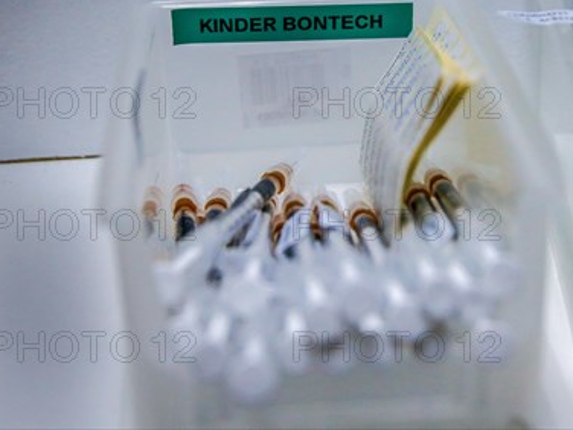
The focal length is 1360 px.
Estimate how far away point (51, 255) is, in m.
0.45
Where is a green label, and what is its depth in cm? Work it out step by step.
Location: (288, 23)
Opposite edges: (172, 26), (410, 20)
Size in pixels = √((410 - 172)² + (26 - 20)²) = 238 px
Physical size ≈ 8.1 cm
Depth = focal length · physical size / size in pixels = 1360 · 8.1 / 238 = 46.3 cm
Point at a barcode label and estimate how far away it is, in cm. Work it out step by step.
Location: (291, 86)
Opposite edges: (241, 101), (349, 66)
Size in pixels = √((349 - 241)² + (101 - 66)²) = 114 px
Physical size ≈ 4.0 cm
Depth = focal length · physical size / size in pixels = 1360 · 4.0 / 114 = 47.7 cm
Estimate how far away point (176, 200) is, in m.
0.43
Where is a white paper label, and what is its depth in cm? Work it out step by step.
Location: (413, 105)
Opposite edges: (375, 206), (451, 22)
Size in pixels = √((451 - 375)² + (206 - 22)²) = 199 px
Physical size ≈ 6.0 cm
Depth = focal length · physical size / size in pixels = 1360 · 6.0 / 199 = 41.0 cm
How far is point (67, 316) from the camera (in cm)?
42.0
